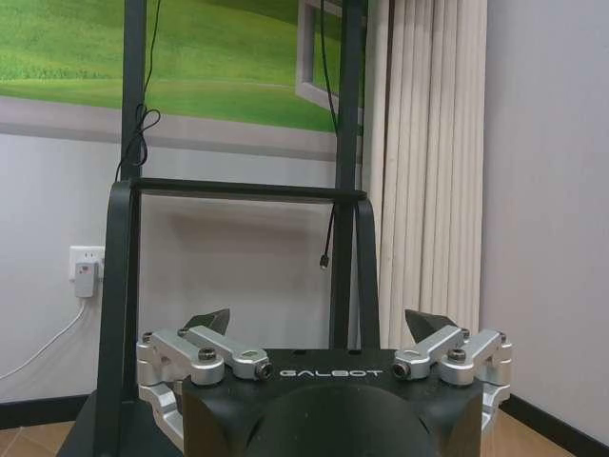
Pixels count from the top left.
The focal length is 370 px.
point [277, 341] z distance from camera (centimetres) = 107.0
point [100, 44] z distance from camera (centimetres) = 89.0
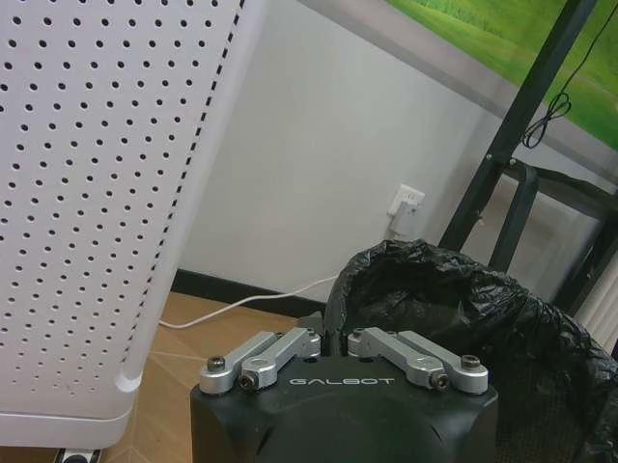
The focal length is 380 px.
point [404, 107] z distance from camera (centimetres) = 90.4
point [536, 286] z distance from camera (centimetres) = 128.9
